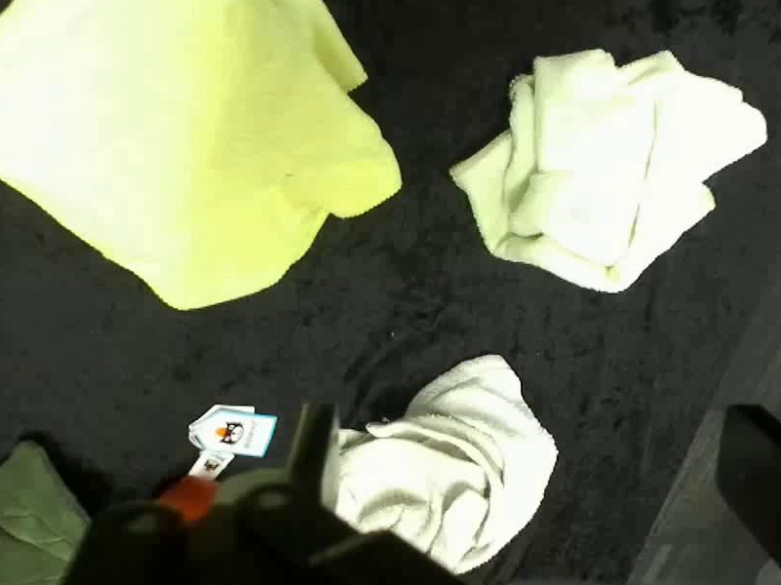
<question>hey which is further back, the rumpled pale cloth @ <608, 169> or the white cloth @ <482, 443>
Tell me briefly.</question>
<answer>The white cloth.</answer>
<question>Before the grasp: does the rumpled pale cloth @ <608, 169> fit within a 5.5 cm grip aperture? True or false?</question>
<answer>false</answer>
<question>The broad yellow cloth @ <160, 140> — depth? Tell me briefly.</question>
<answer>Around 34.4 cm.</answer>
